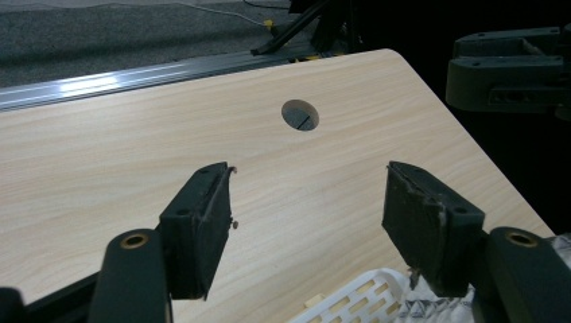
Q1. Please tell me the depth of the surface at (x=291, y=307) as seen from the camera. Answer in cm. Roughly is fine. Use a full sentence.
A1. The z-distance from the camera to the surface at (x=291, y=307) is 25 cm.

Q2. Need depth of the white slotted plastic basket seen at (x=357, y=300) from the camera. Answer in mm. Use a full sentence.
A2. The distance between the lens and the white slotted plastic basket seen at (x=357, y=300) is 258 mm.

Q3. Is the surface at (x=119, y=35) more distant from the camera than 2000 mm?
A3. no

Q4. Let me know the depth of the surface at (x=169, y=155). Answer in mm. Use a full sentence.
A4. The camera sees the surface at (x=169, y=155) at a depth of 289 mm.

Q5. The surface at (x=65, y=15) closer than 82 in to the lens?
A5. yes

